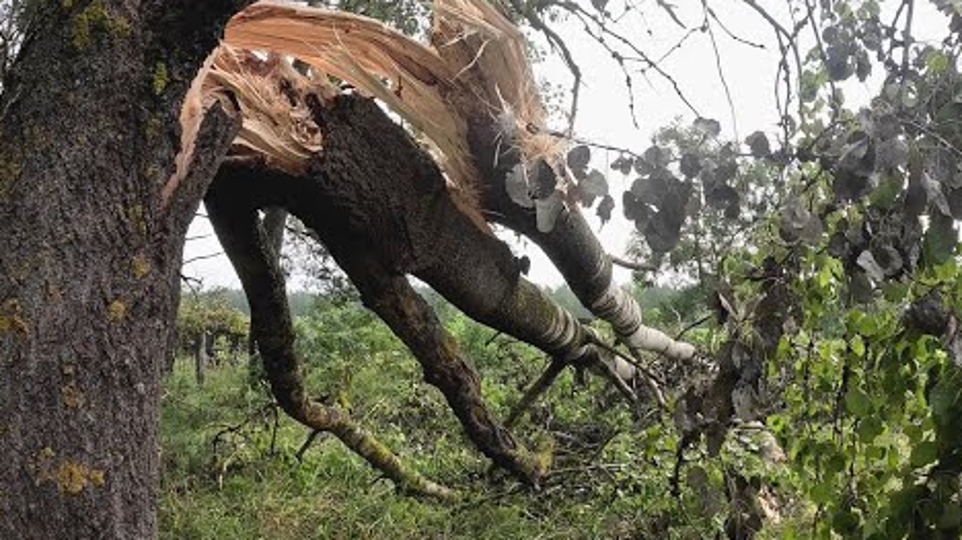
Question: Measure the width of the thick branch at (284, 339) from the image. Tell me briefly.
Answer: Probably around 0.11 m.

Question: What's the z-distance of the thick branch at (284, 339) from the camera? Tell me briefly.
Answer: Close to 4.40 m.

